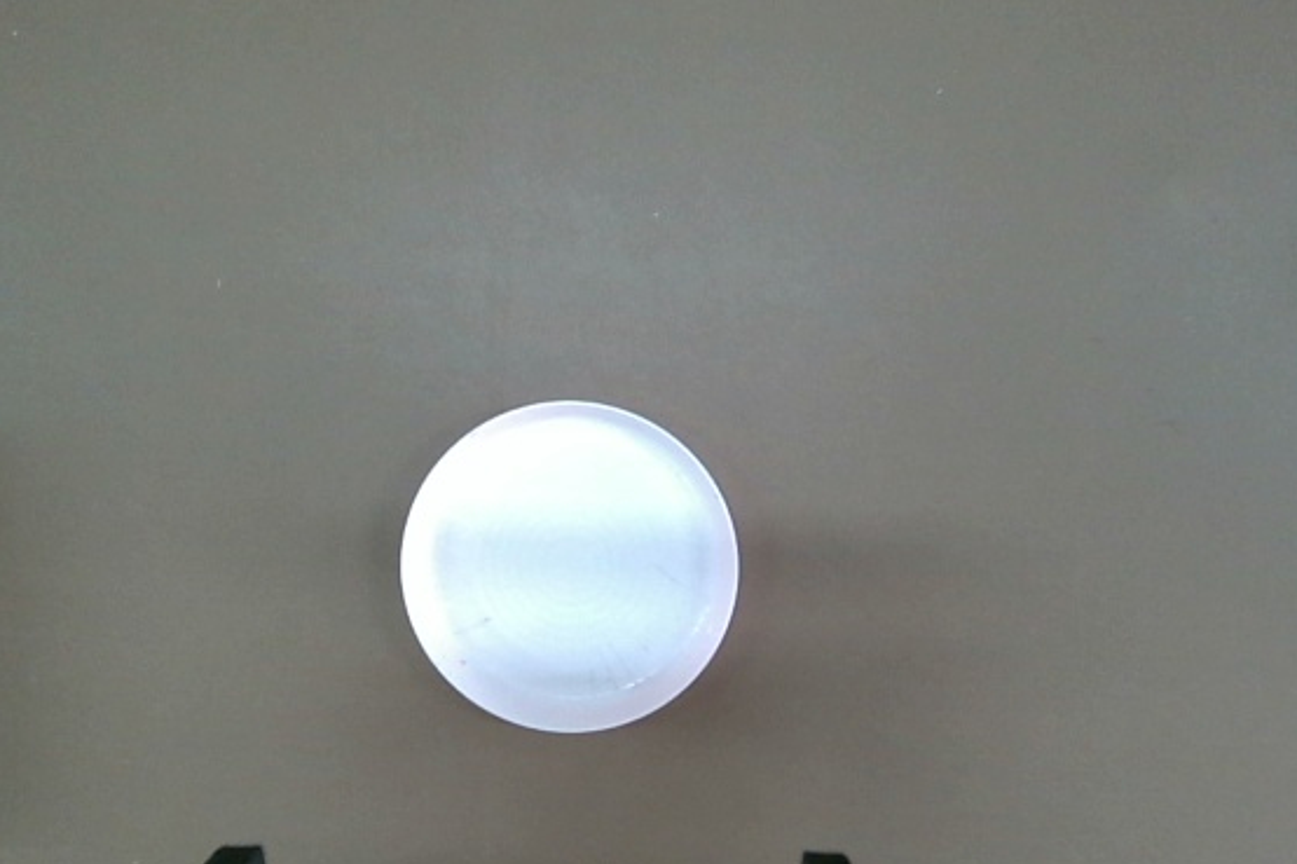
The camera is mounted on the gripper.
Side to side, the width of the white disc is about 18 centimeters.
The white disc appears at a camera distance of 51 centimeters.
